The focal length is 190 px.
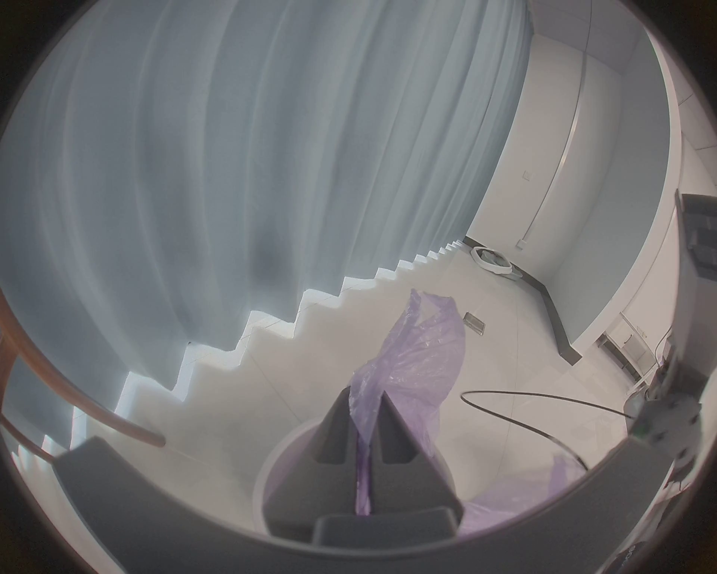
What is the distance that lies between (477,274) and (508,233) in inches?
29.25

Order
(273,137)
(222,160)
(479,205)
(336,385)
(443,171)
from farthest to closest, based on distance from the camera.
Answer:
(479,205) → (443,171) → (336,385) → (273,137) → (222,160)

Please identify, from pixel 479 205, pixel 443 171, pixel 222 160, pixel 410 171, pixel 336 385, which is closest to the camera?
pixel 222 160

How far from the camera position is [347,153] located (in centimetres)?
44.0

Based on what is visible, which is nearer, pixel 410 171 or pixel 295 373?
pixel 295 373

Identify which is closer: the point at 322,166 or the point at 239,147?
the point at 239,147

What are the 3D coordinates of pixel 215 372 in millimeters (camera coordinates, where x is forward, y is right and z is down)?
(405, -371, 220)

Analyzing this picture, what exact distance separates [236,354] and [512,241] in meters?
2.306

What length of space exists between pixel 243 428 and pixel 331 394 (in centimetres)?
22.9

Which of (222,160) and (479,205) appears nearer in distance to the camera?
(222,160)

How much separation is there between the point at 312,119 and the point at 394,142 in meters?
0.302

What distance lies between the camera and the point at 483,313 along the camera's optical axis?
95.4 centimetres

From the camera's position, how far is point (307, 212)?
1.280ft

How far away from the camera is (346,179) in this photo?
480mm

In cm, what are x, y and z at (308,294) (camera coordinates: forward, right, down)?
(73.9, -19.5, 2.6)

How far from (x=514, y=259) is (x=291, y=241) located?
2.156 meters

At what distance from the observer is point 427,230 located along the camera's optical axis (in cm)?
106.2

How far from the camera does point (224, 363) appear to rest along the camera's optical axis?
17.08 inches

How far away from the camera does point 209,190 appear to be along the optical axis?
0.850 ft

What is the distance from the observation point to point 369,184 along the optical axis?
19.53 inches

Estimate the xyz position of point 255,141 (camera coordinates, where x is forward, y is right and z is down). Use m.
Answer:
(0.282, -0.192, -0.273)

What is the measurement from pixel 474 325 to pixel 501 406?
16.41 inches

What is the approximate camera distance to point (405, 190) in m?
0.675
